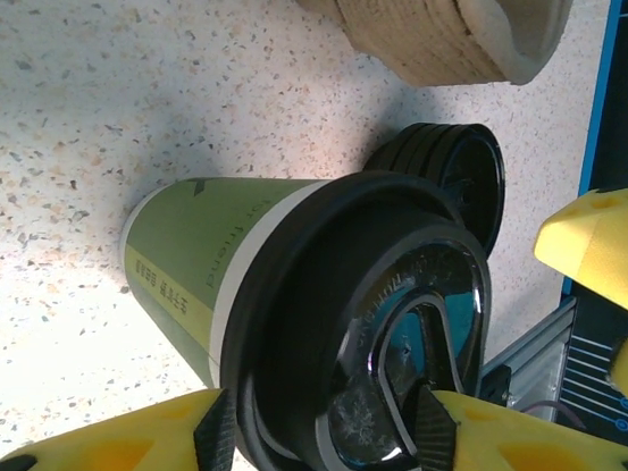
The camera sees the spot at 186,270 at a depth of 4.8 in.
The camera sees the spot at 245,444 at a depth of 3.7 in.
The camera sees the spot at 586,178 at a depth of 22.5 in.
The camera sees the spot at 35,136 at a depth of 6.2 in.
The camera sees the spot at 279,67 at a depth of 8.6 in.
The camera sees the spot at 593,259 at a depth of 6.7 in.
